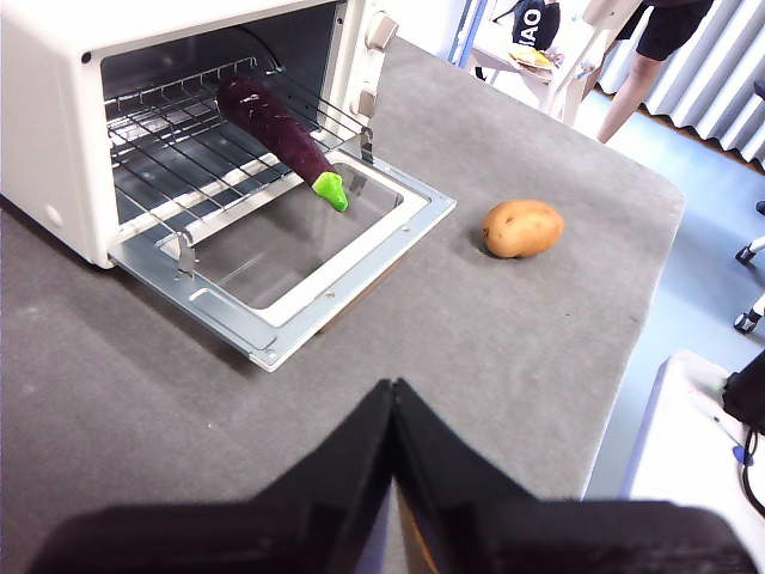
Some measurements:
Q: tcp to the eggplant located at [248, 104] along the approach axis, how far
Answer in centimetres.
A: 38.9 cm
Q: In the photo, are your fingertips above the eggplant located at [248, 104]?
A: no
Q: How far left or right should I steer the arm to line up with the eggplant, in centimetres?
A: left: 12.5 cm
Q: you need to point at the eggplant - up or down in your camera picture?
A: up
